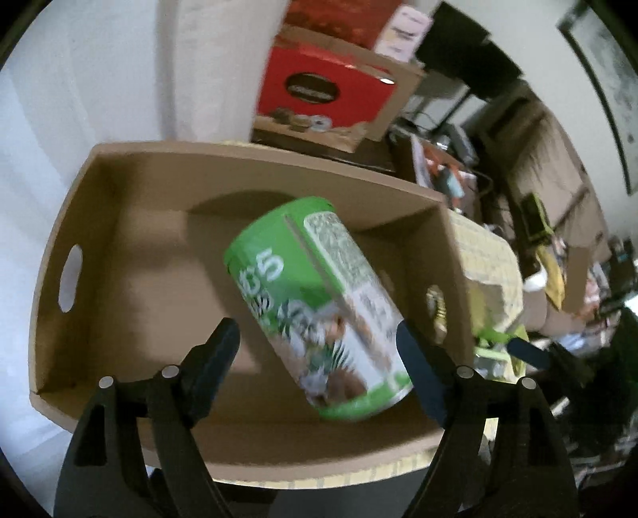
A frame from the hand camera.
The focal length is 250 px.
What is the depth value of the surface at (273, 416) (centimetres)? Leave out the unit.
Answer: 19.1
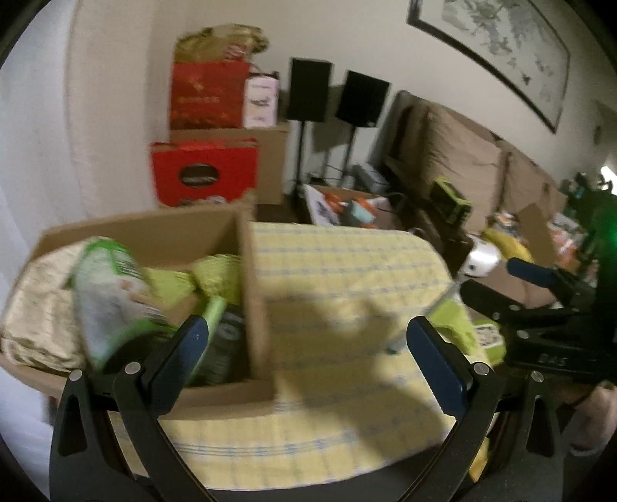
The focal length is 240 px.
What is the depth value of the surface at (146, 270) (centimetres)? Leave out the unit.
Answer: 23.1
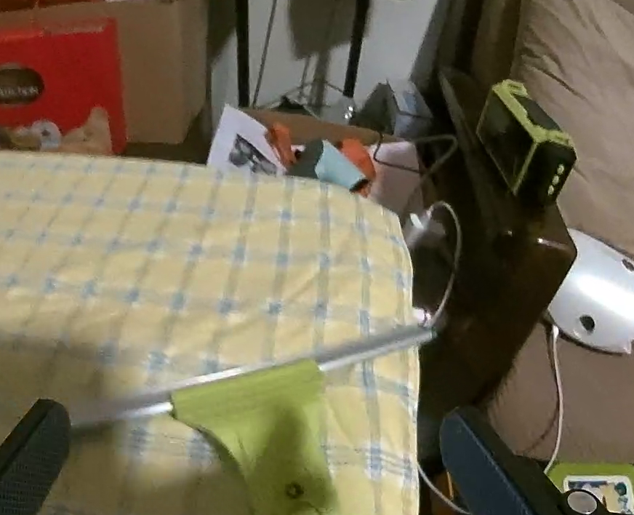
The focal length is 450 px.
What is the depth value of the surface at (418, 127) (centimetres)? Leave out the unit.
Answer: 84.6
